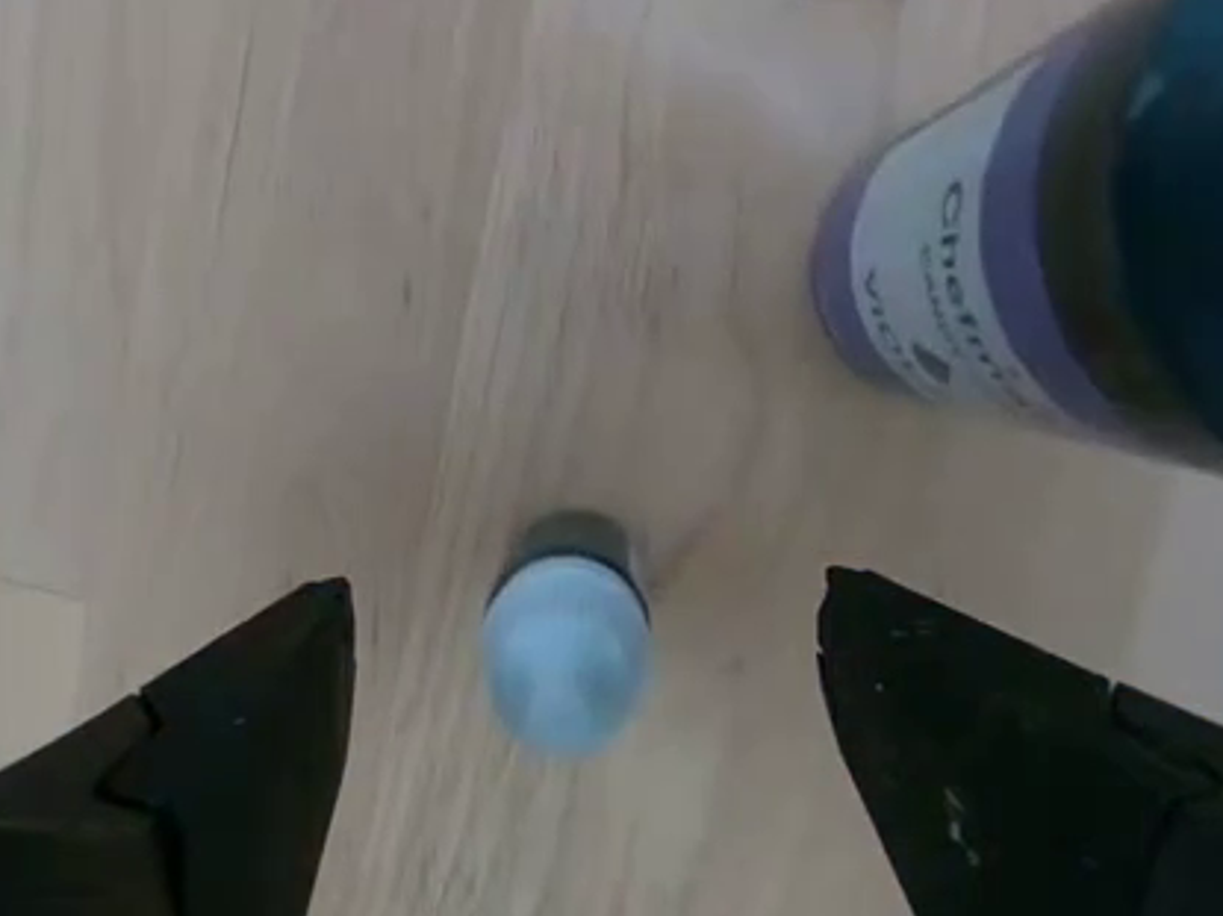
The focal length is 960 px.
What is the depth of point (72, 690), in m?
0.136
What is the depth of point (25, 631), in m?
0.136
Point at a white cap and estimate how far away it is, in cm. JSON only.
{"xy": [564, 622], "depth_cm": 8.9}
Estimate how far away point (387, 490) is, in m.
0.126
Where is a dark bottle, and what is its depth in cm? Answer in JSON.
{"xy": [1121, 254], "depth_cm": 5.0}
